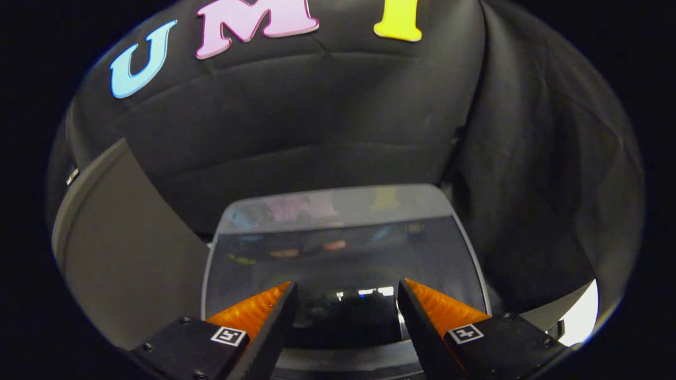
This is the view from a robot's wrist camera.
[request] What's the depth to the surface at (176, 268)? Tell me briefly.
[reply] 211 millimeters from the camera.
[request] What's the straight distance from the surface at (504, 155) over to the surface at (508, 230)? Answer in a sentence.
[reply] The distance is about 303 millimeters.
[request] The surface at (424, 320) is how far from the camera? Tell me briefly.
[reply] About 85 millimeters.
[request] The surface at (523, 231) is how far from the surface at (296, 126)? Answer in a sentence.
[reply] It's about 841 millimeters.
